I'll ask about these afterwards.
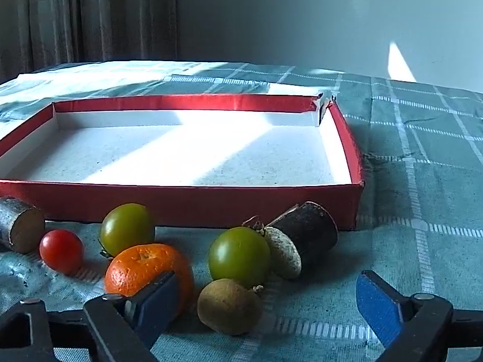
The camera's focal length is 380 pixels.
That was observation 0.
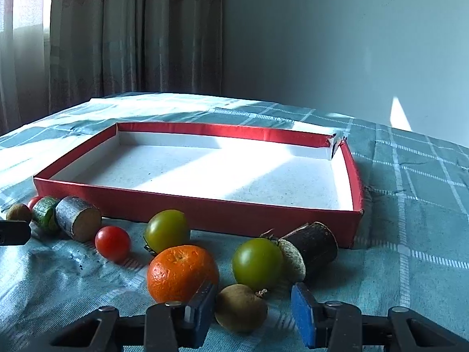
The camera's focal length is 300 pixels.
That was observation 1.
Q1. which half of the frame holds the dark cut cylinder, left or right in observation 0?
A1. left

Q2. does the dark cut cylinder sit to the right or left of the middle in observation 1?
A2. right

